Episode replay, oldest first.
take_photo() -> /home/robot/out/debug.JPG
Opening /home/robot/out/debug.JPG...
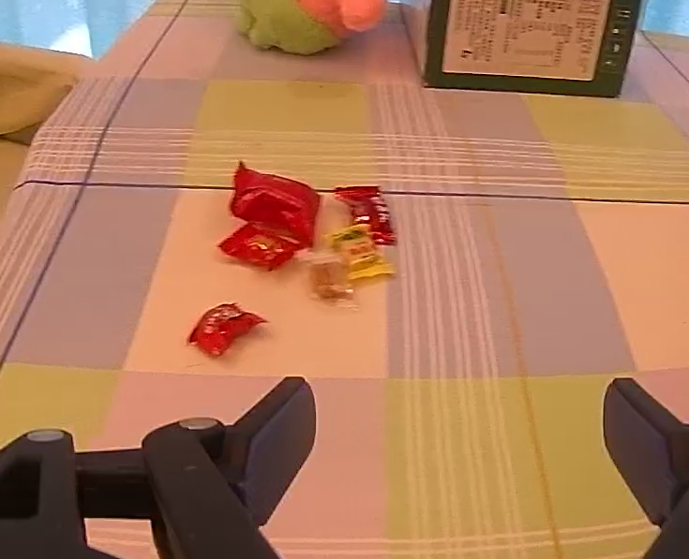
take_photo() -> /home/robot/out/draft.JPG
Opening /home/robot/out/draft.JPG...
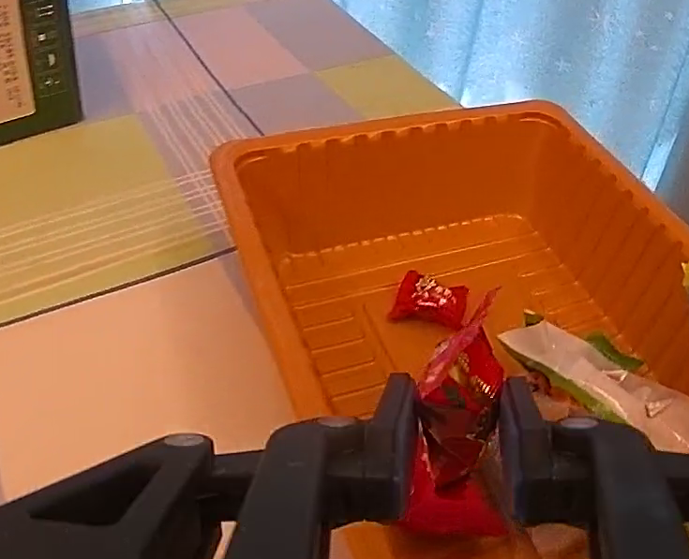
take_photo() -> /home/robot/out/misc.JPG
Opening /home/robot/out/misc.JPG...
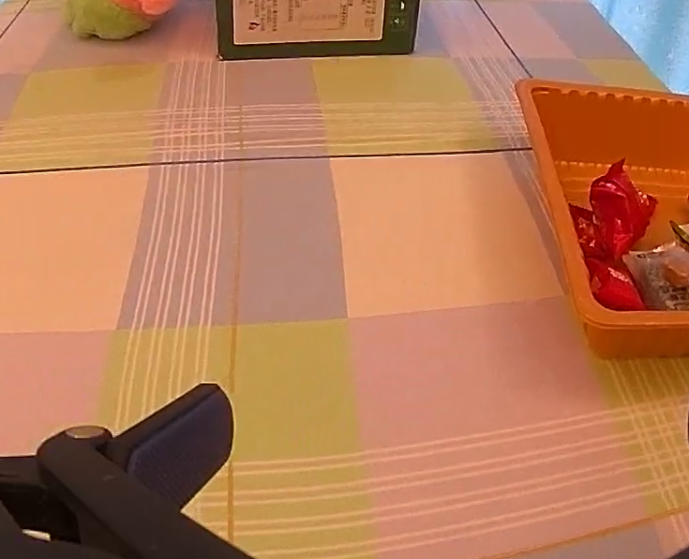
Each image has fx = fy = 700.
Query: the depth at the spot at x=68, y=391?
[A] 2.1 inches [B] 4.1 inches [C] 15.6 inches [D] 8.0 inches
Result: C
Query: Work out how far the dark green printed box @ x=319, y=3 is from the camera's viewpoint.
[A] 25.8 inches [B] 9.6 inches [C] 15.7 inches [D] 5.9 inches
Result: A
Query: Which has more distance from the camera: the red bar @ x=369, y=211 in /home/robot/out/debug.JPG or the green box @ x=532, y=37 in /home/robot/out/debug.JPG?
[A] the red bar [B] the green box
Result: B
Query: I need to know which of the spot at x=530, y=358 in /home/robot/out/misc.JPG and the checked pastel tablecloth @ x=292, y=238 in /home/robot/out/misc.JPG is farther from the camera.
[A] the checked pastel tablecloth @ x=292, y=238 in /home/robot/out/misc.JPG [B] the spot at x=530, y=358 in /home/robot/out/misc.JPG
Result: A
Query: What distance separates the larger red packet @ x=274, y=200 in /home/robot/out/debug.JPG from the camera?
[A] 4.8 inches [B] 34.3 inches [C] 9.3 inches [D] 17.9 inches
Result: D
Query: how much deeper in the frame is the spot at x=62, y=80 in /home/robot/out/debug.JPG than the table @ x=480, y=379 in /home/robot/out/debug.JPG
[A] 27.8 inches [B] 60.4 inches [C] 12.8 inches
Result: A
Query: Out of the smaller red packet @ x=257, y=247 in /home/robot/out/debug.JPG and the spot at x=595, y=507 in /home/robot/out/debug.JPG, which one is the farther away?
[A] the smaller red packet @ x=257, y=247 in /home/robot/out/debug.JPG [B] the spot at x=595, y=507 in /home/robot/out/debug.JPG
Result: A
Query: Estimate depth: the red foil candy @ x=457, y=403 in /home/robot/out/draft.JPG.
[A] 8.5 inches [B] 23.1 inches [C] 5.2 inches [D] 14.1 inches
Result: C
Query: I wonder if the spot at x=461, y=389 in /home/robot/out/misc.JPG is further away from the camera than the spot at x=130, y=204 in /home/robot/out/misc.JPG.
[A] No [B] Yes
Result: A
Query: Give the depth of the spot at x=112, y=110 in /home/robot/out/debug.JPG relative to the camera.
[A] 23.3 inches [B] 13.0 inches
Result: A
